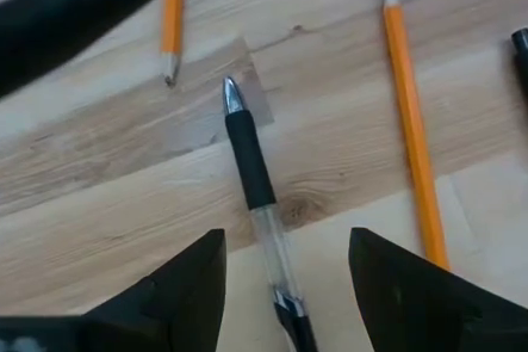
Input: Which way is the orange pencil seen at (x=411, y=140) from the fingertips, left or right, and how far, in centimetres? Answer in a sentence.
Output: For the fingers to line up with the orange pencil seen at (x=411, y=140), the hand should shift 5.2 centimeters to the right.
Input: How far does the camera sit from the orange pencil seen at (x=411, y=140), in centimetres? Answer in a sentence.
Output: The orange pencil seen at (x=411, y=140) sits 15.5 centimeters from the camera.
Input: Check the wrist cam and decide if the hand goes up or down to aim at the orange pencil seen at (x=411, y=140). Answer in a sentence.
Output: In image space, the end effector points at the orange pencil seen at (x=411, y=140) after moving up.
